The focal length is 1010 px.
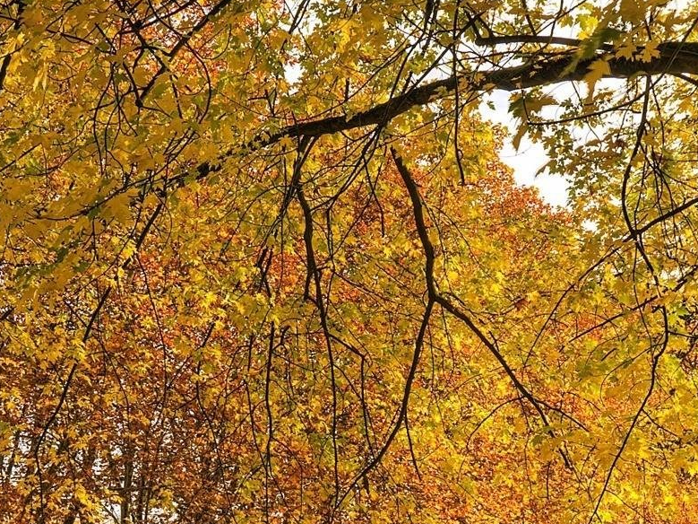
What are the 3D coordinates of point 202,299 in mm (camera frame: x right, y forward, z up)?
(-913, 6761, -251)

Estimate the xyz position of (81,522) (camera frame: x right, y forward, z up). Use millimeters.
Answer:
(-4563, 18301, -4545)

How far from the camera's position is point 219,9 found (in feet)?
14.4

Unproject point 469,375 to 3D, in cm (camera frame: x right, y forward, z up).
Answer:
(82, 686, -77)

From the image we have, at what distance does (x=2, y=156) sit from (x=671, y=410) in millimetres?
3661

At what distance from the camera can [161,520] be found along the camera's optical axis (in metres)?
19.4

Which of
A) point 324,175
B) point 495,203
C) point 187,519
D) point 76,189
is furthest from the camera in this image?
point 495,203

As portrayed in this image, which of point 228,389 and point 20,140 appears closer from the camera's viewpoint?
point 20,140

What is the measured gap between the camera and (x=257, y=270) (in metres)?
6.64

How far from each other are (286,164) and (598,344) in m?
2.14

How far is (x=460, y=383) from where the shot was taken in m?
7.87

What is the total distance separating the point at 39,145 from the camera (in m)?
5.28

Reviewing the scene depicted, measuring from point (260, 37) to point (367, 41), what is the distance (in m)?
0.81

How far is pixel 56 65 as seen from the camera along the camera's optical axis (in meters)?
5.02

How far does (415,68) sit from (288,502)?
509 centimetres

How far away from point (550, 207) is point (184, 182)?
1586 cm

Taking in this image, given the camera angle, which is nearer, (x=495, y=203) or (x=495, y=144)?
(x=495, y=144)

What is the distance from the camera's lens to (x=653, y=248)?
6.49m

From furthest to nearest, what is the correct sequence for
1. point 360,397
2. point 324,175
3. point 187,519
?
1. point 187,519
2. point 324,175
3. point 360,397

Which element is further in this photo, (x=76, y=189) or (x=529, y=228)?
(x=529, y=228)

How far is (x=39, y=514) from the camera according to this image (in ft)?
53.6

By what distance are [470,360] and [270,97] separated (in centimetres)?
270

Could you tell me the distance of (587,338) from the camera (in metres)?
8.19
